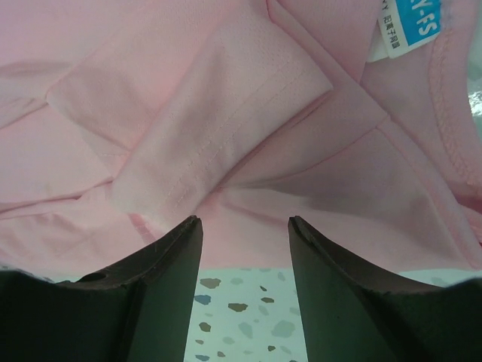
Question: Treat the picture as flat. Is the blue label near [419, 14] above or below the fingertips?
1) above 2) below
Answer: 1

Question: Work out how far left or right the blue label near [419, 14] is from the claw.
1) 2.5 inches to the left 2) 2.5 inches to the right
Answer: 2

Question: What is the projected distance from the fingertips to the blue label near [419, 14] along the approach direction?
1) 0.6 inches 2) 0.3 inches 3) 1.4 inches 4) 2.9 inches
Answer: 3

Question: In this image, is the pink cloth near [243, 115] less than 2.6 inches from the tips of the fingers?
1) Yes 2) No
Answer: 1

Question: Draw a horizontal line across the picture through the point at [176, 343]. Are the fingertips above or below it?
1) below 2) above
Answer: 2

